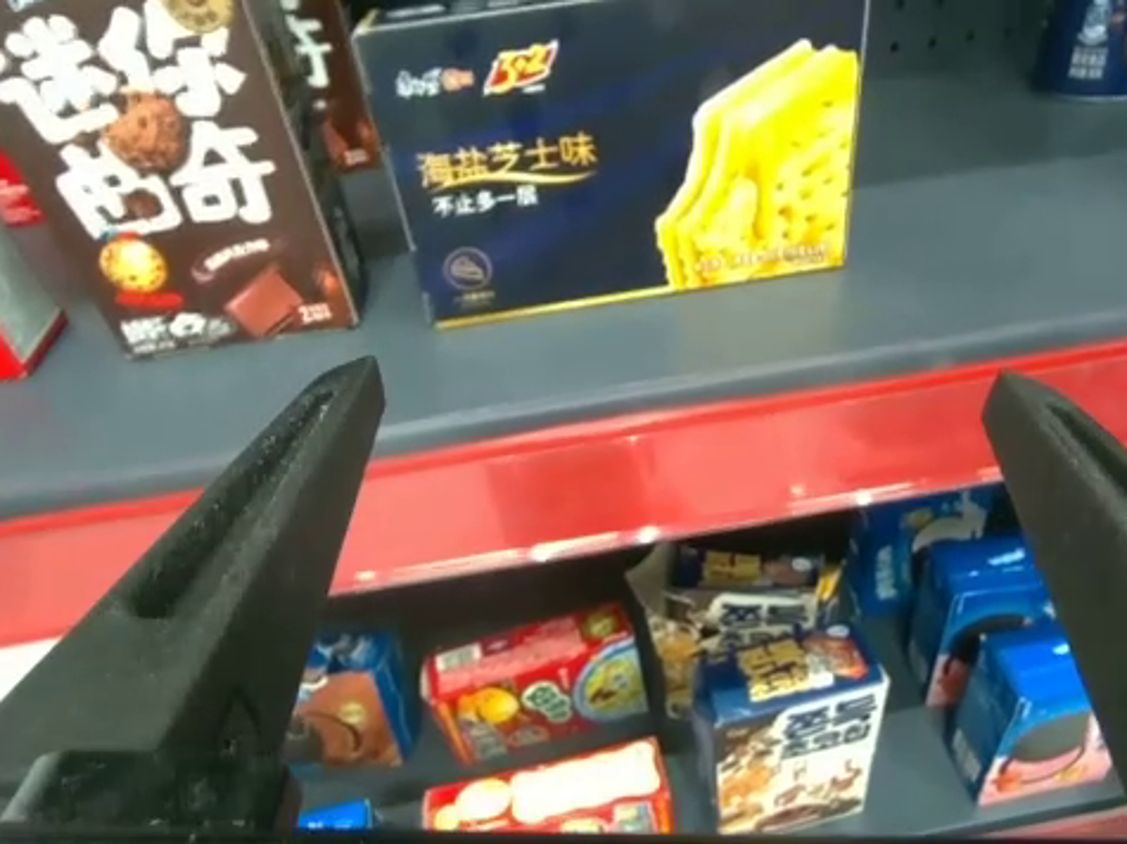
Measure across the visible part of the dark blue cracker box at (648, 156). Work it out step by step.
Actual span ≈ 15.5 cm
Edge pixels: (387, 166), (852, 149)
Span in the image = sqrt((852 - 387)^2 + (166 - 149)^2) = 465 px
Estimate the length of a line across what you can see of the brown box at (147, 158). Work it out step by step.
Actual span ≈ 9.3 cm
Edge pixels: (37, 194), (312, 107)
Span in the image = sqrt((312 - 37)^2 + (194 - 107)^2) = 288 px
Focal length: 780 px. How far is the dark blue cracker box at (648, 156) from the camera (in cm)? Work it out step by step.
Depth = focal length * actual span / span in the image = 780 * 15.5 / 465 = 26.0 cm
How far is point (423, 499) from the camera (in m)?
0.24
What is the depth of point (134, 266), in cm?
26.7
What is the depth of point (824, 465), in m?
0.26
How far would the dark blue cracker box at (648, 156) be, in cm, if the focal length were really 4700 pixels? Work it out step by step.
Depth = focal length * actual span / span in the image = 4700 * 15.5 / 465 = 156.7 cm
